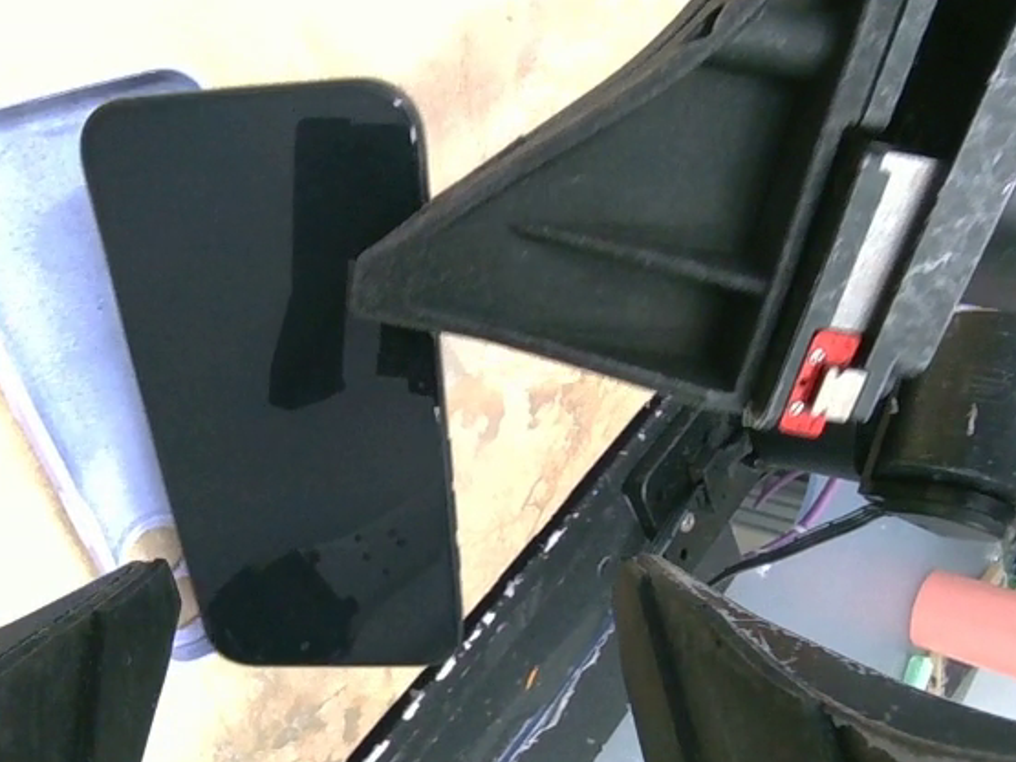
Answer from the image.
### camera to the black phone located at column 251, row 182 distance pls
0.157m.

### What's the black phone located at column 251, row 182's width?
0.069m.

